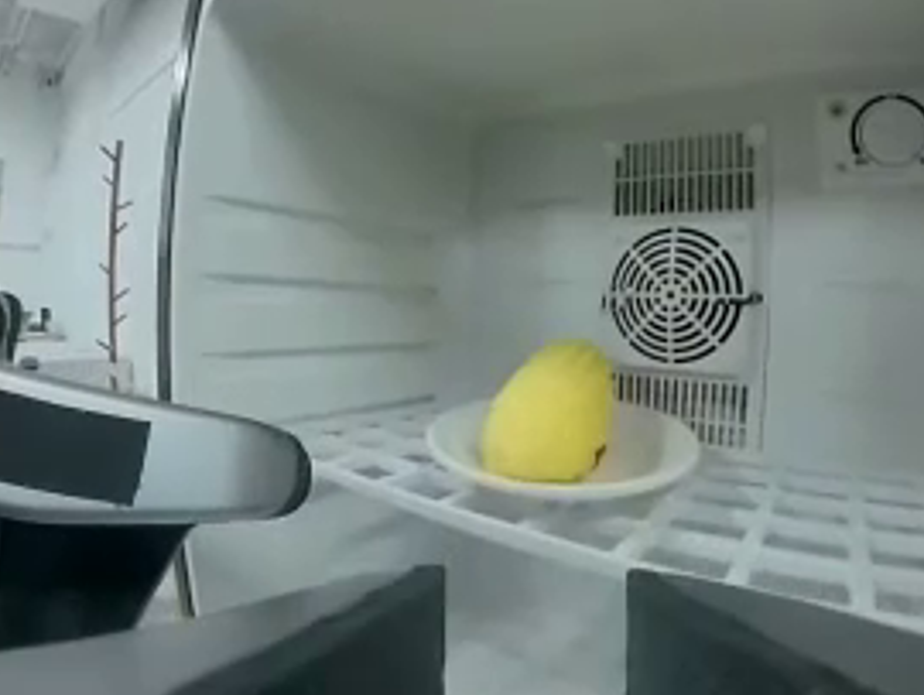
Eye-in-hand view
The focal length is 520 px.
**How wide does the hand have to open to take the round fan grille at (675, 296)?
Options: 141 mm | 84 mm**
84 mm

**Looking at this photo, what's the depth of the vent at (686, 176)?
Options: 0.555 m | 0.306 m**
0.306 m

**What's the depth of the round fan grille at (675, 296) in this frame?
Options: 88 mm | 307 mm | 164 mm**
307 mm

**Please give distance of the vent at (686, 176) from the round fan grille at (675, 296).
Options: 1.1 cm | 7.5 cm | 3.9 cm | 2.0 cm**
7.5 cm

